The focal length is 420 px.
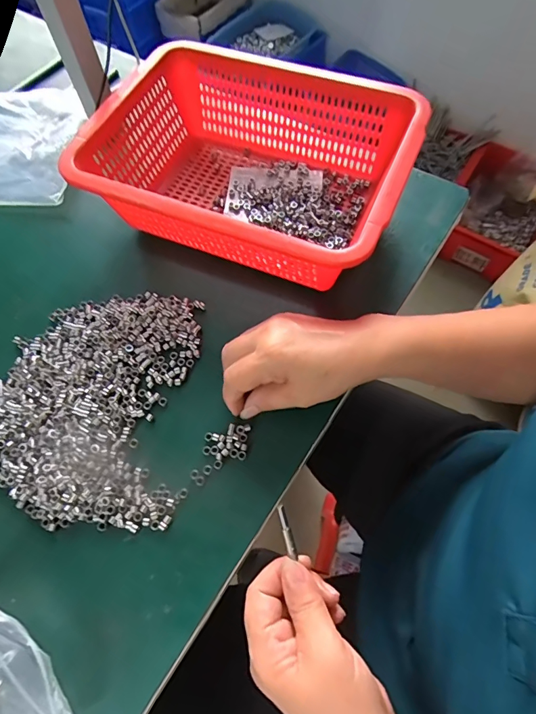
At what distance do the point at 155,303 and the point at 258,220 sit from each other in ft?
0.492

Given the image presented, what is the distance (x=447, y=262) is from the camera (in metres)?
1.428

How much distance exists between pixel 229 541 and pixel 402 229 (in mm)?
371

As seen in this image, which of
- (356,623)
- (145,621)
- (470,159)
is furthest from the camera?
(470,159)

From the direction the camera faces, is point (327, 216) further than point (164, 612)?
Yes

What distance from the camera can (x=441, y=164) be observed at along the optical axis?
153.1 centimetres

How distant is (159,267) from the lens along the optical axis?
44.7 cm

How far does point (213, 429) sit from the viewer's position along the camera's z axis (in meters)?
0.369

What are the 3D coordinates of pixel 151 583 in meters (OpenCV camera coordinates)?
(-0.090, 0.176, 0.322)

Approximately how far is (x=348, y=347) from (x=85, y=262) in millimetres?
324

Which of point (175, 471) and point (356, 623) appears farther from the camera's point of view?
point (356, 623)

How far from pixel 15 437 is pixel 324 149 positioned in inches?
17.62

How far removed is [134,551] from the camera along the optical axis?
33.1cm

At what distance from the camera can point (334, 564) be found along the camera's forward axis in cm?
60.3

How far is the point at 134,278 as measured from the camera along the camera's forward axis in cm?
44.3

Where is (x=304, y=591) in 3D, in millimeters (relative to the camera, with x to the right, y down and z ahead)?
(24, 156, 276)

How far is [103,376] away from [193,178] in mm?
275

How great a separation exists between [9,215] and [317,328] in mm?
406

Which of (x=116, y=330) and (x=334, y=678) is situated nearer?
(x=334, y=678)

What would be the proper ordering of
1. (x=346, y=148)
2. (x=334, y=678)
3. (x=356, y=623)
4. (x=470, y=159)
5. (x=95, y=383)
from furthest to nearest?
(x=470, y=159) > (x=346, y=148) > (x=356, y=623) > (x=95, y=383) > (x=334, y=678)

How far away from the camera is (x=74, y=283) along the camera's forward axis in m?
0.455

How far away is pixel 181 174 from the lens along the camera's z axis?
515 millimetres

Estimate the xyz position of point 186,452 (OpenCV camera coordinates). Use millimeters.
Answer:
(-71, 83, 362)
